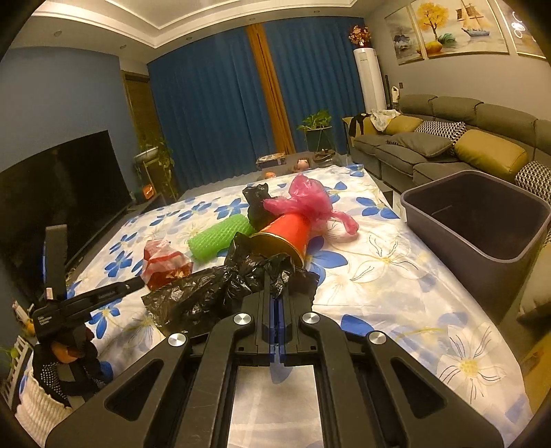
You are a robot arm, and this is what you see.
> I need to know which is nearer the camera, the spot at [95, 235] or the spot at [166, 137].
the spot at [95, 235]
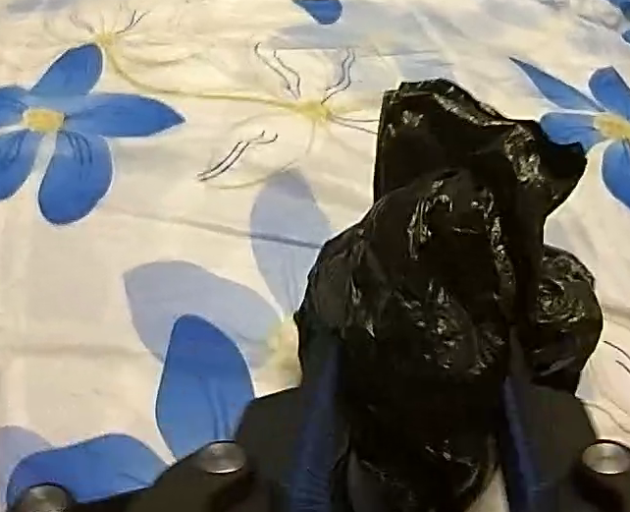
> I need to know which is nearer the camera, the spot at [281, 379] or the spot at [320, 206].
the spot at [281, 379]
